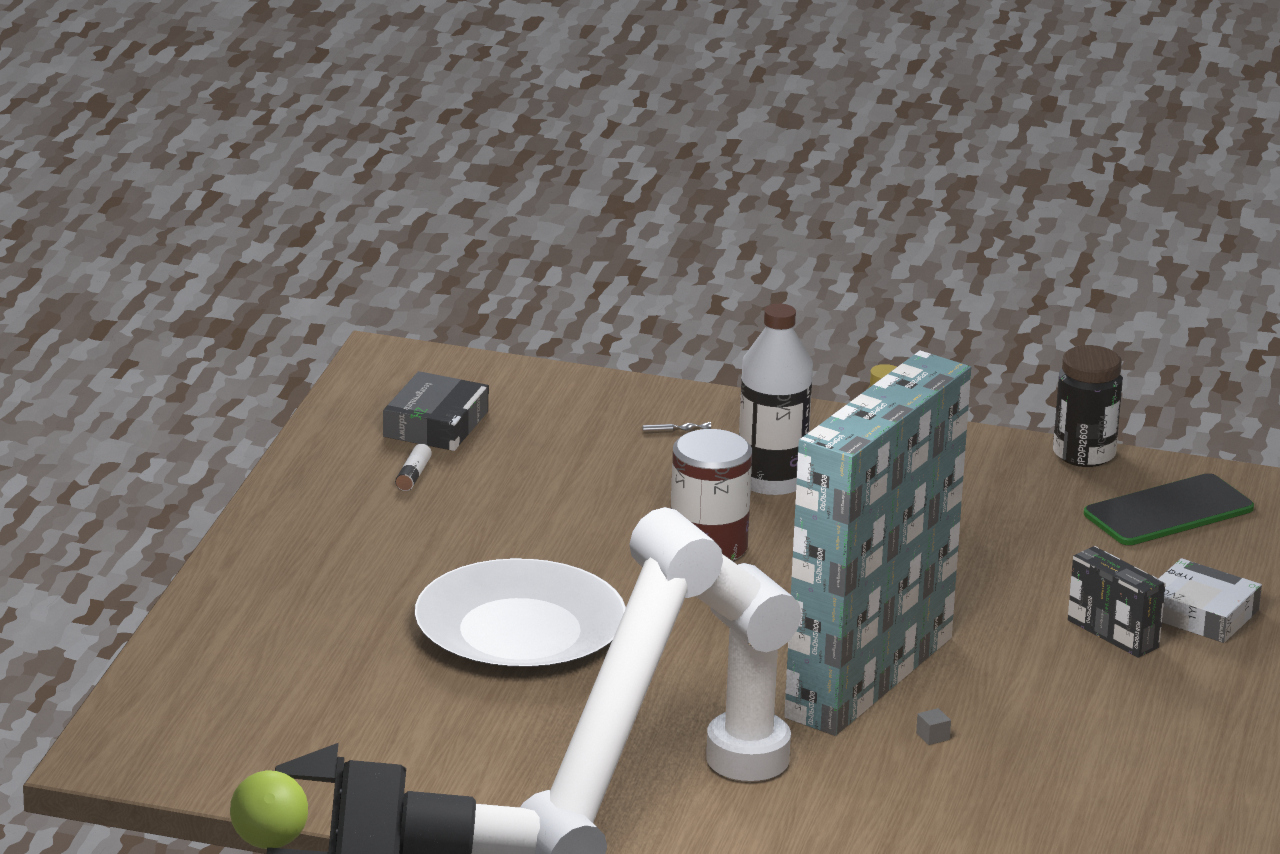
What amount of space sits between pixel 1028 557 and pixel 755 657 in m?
0.492

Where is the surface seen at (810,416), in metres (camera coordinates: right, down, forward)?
(0.170, -0.010, 4.423)

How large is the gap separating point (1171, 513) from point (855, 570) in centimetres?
53.2

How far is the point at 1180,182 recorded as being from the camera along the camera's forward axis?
7183mm

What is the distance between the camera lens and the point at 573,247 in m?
6.903

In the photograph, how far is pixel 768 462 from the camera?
426.2 cm

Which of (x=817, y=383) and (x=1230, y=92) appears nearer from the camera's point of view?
(x=817, y=383)

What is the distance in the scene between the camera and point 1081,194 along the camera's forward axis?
713.1 cm

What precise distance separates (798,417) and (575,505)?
23.0 cm

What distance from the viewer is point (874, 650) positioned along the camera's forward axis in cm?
391.2

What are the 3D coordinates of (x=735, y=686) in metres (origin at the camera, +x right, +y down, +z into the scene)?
(0.082, 0.222, 3.798)

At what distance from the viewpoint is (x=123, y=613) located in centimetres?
587.8

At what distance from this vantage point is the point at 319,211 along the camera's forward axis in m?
6.991

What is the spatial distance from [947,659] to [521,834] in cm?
58.5

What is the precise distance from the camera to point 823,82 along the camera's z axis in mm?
7497

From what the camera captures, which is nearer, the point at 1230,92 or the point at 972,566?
the point at 972,566

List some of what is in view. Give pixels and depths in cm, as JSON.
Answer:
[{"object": "plate", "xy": [520, 612], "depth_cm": 405.9}, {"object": "block", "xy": [933, 726], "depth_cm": 387.7}]
